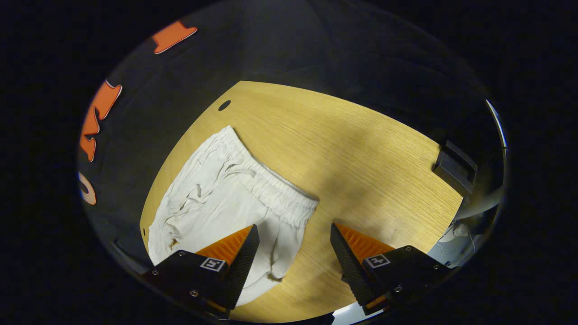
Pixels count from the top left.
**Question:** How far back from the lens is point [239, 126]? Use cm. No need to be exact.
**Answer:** I'd say 31 cm.

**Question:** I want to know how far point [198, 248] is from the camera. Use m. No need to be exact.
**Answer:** 0.19 m from the camera.

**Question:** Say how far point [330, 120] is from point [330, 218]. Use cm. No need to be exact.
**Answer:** ~17 cm

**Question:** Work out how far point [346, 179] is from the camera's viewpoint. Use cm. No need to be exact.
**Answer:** About 17 cm.

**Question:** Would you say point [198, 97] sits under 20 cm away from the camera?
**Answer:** no

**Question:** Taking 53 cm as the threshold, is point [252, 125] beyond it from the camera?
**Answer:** no

